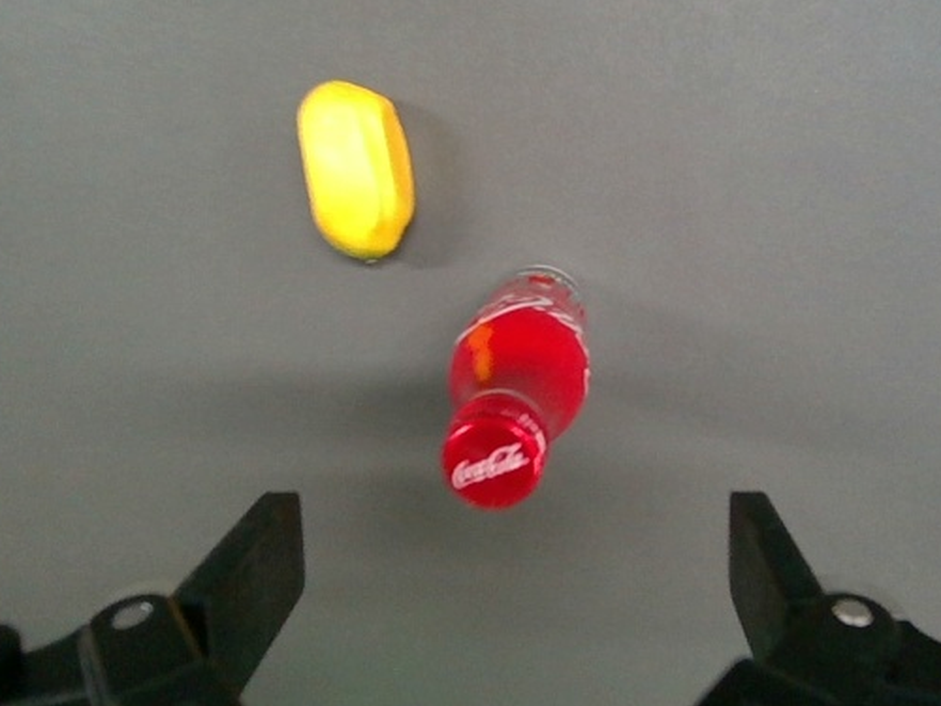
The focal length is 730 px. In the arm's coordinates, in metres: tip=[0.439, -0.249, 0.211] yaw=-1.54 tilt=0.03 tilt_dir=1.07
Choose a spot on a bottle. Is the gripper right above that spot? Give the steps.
Bottle: at (509, 417)
Going straight down, the gripper lands at: (515, 461)
Offset right in the image ≈ -0.002 m
Offset up in the image ≈ 0.010 m
Image right, in the arm's axes = (cos(yaw), sin(yaw)) = (cos(-1.54), sin(-1.54)) = (0.031, -1.000)
Image up, in the arm's axes = (-sin(yaw), cos(yaw)) = (1.000, 0.031)
Move = offset right × image right + offset up × image up = -0.002 × (0.031, -1.000) + 0.010 × (1.000, 0.031) = (0.010, 0.002) m
Target = tip + move = (0.439, -0.249) + (0.010, 0.002) = (0.449, -0.247) m
Length of the move = √(0.010² + 0.002²) = 0.010 m
Lined up (within 0.02 m)? 0.010 < 0.02, so yes
